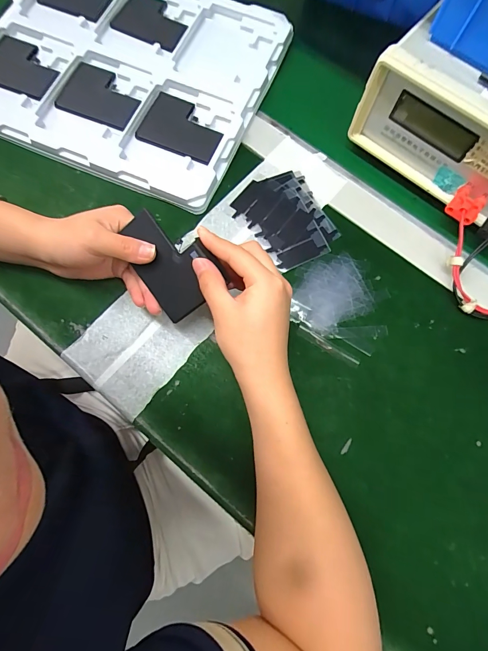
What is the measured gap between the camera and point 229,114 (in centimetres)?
37.2

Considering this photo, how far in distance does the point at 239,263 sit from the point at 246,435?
152 millimetres

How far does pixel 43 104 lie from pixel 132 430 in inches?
17.35

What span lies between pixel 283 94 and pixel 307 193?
18.9 cm

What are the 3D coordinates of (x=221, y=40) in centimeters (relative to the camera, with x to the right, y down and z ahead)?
(-2.7, -34.5, 40.4)

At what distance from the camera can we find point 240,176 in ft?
1.21

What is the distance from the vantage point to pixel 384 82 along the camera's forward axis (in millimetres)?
311

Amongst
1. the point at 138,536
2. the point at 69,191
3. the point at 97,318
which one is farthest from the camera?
the point at 138,536

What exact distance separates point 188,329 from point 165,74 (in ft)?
0.97

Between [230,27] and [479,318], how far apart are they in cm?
44.4

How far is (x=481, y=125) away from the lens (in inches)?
11.27

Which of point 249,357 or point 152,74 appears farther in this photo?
point 152,74

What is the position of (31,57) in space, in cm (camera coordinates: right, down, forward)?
(-24.2, -30.6, 37.9)

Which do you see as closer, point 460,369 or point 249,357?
point 249,357

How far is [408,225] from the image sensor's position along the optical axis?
36.7 cm

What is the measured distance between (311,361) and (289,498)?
5.02 inches

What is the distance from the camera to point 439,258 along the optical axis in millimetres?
354

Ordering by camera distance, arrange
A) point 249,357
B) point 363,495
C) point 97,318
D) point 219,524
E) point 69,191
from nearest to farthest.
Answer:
1. point 249,357
2. point 363,495
3. point 97,318
4. point 69,191
5. point 219,524

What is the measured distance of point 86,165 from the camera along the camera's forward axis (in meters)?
0.35

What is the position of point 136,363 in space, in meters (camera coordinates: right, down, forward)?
(-0.100, 0.035, 0.310)

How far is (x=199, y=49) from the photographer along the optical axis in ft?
1.29

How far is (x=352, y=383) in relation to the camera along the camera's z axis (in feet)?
1.02
